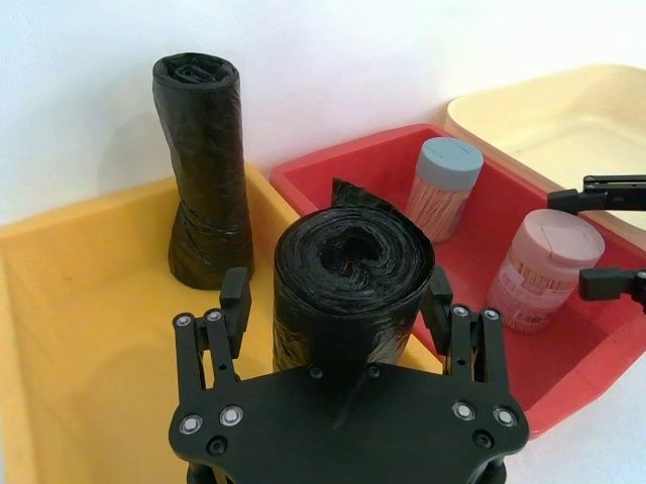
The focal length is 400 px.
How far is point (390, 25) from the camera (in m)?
0.323
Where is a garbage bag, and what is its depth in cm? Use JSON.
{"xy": [354, 252], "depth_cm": 13.8}
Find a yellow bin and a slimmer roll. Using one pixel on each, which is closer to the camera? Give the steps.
Yellow bin: at (60, 333), depth ≈ 26.2 cm
Slimmer roll: at (202, 171), depth ≈ 23.6 cm
Comparison: 23.6 < 26.2
Closer to the camera: slimmer roll
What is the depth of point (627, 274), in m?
0.198
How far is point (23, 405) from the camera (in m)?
0.167
